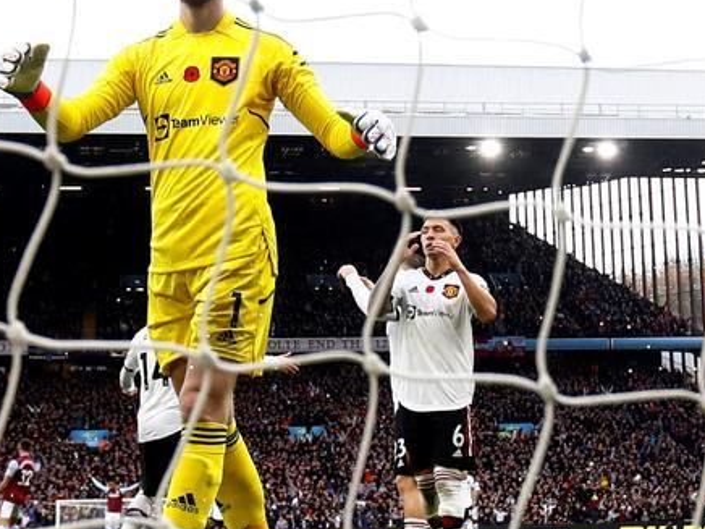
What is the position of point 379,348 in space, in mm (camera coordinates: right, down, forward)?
(518, 1609, 26906)

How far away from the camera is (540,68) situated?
3261 centimetres

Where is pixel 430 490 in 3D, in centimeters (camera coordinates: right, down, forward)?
(43, 124, 772)

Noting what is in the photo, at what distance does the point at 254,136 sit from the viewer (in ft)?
14.4

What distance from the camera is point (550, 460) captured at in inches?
1164

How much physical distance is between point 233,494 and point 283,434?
26154 mm

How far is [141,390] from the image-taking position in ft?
26.7

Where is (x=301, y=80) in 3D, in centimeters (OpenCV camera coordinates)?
(-16, -58, 439)

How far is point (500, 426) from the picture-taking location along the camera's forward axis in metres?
31.7

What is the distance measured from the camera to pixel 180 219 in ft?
14.2

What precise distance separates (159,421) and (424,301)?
1.66 m

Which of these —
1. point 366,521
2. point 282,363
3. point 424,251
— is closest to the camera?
point 282,363

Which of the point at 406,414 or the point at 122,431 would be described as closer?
the point at 406,414

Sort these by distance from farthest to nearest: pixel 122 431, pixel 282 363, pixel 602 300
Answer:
pixel 602 300
pixel 122 431
pixel 282 363

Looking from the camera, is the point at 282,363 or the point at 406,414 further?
the point at 406,414

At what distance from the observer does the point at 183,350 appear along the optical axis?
2.78 m

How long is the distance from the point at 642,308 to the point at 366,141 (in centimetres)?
3298

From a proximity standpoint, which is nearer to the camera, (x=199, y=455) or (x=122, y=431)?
(x=199, y=455)

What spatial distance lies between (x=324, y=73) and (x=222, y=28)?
25.3 meters

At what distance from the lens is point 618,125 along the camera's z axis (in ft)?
96.5

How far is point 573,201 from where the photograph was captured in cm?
3879

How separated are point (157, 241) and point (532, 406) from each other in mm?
28949

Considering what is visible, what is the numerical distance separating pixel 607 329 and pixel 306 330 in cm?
761
